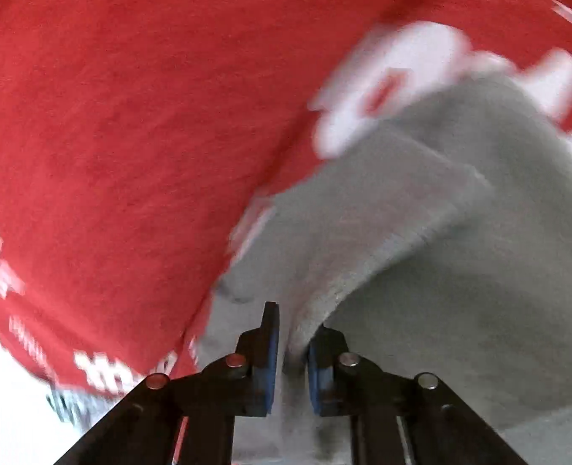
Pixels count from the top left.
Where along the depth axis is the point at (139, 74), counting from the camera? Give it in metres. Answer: Approx. 0.121 metres.
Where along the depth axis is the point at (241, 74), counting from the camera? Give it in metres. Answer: Approx. 0.146 metres.
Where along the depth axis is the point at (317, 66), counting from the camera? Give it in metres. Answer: Approx. 0.162 metres.
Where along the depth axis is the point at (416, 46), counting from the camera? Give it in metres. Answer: Approx. 0.135 metres.
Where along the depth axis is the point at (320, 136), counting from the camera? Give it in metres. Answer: Approx. 0.199 metres.
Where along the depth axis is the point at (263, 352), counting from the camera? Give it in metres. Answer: Approx. 0.085 metres.
